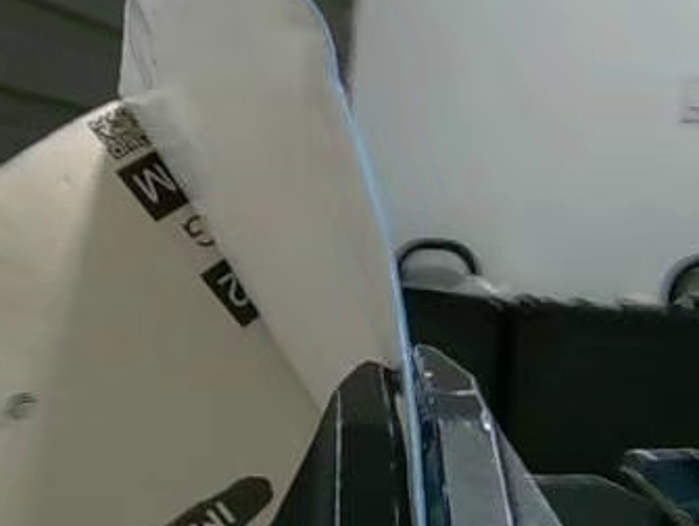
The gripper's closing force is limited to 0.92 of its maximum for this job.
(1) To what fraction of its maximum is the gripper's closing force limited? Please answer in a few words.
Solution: 0.92 of its maximum
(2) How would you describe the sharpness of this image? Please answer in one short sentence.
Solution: The image is somewhat soft and lacks fine detail.
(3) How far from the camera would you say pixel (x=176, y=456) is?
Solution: Close to 13.7 cm.
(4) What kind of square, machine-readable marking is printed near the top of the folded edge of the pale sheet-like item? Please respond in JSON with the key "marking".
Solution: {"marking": "QR code"}
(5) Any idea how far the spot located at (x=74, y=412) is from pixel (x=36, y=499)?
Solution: Estimated: 1.4 cm.
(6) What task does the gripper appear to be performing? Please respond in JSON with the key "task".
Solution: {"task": "gripping the edge of a pale, flexible sheet-like item"}
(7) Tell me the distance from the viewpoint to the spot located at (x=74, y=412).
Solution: Somewhere near 13.7 cm.
